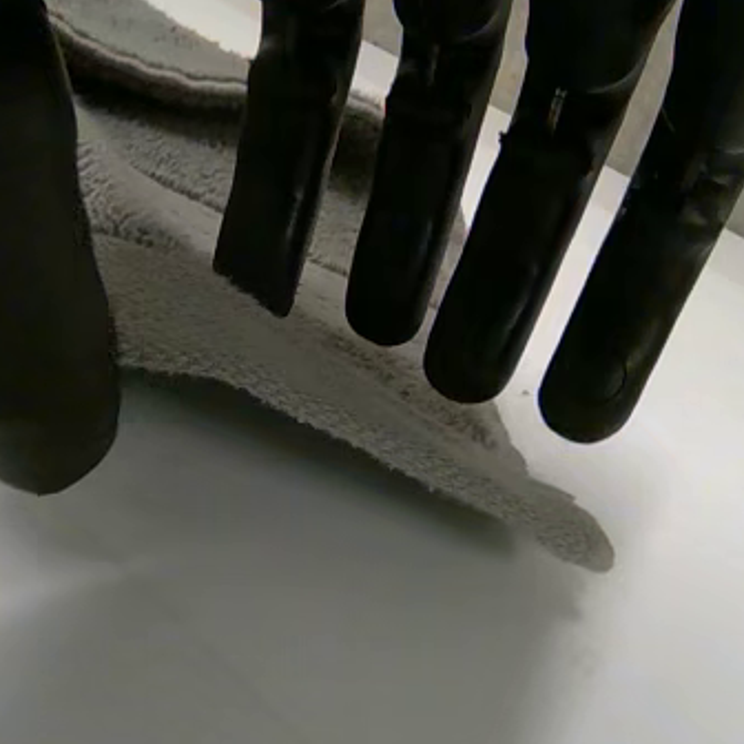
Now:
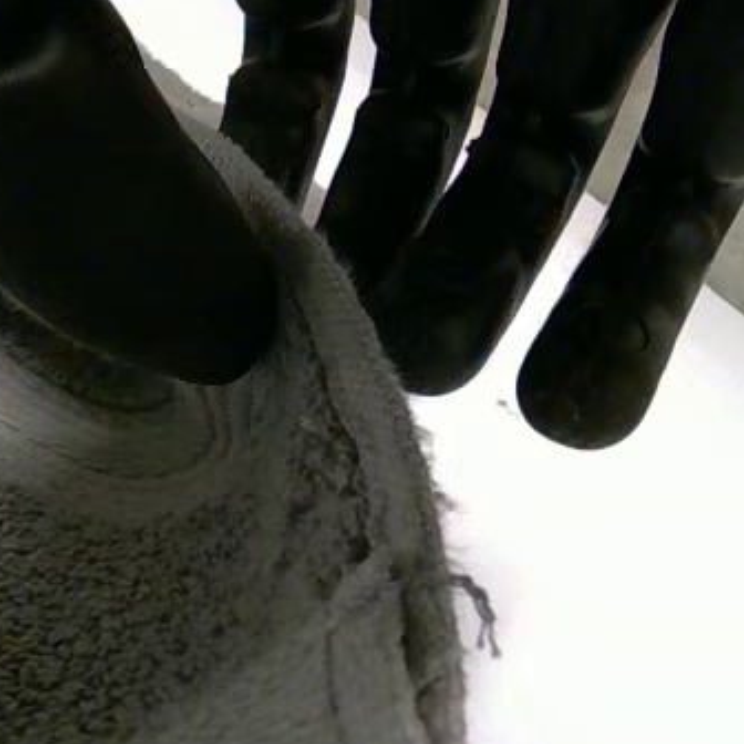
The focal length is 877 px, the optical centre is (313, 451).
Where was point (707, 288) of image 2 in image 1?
out of view
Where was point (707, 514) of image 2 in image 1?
out of view
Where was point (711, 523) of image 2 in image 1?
out of view
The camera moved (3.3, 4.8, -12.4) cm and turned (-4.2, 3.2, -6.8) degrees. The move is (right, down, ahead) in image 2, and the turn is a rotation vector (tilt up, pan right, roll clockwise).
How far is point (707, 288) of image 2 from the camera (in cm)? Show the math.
In image 1: out of view, so can't triangulate
Estimated depth ≈ 63.3 cm
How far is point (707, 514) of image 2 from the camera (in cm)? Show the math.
In image 1: out of view, so can't triangulate
Estimated depth ≈ 42.7 cm
